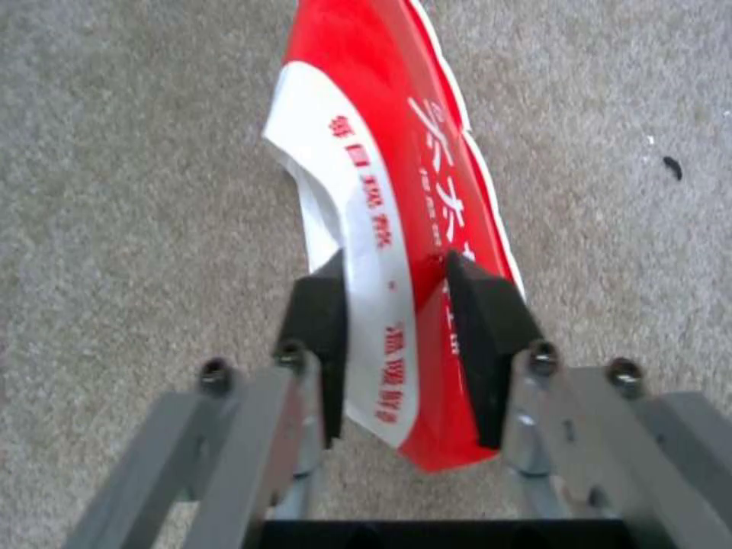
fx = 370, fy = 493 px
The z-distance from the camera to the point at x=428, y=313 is 4.9 inches.
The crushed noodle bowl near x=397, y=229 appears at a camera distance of 4.7 inches.
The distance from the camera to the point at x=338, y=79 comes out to 4.7 inches.
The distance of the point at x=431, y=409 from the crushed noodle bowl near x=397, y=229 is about 1.9 inches.
